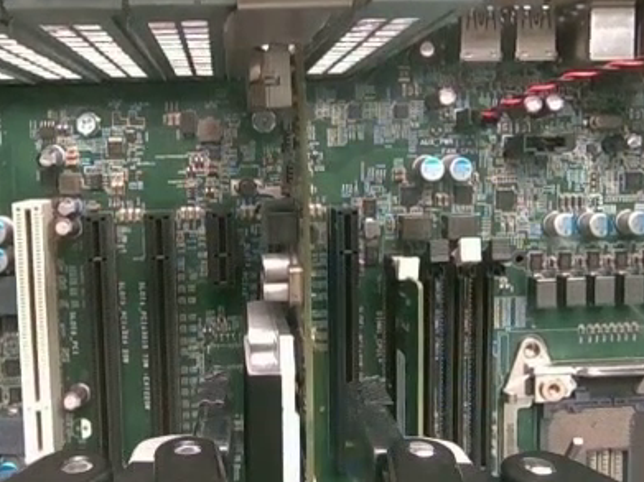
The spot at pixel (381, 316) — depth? 231 millimetres
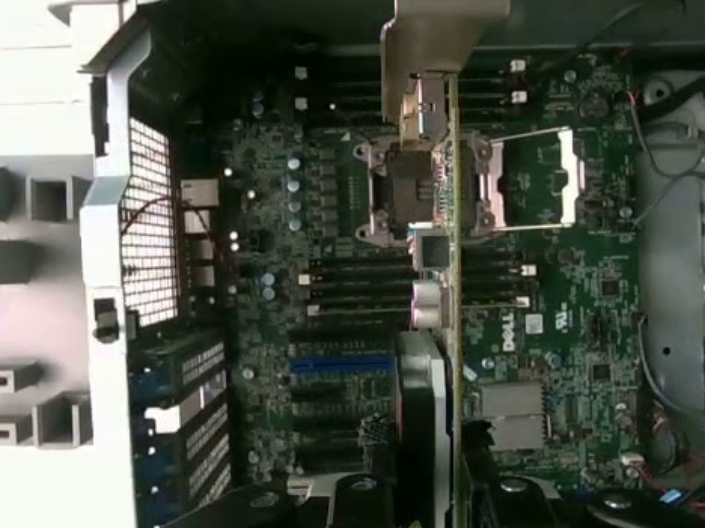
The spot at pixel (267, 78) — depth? 408 millimetres
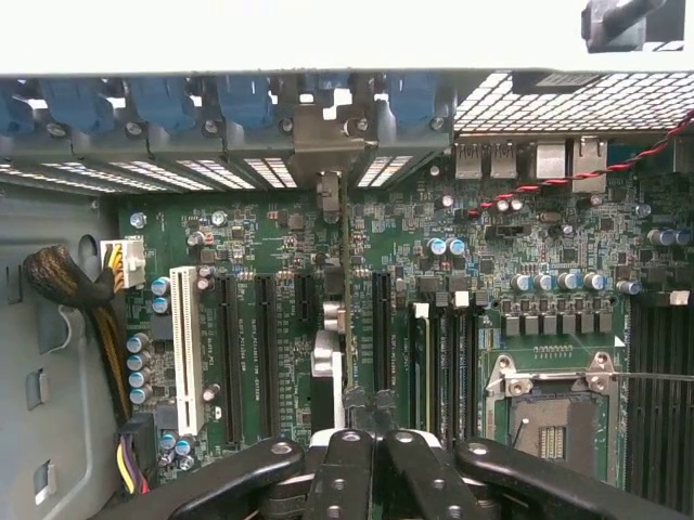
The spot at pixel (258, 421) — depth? 232 millimetres
